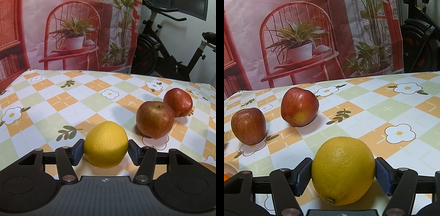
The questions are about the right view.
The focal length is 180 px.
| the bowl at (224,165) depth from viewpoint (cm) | 20 |
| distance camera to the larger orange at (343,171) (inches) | 5 |
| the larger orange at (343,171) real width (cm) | 5 |
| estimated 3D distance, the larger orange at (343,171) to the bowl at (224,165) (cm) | 18 |
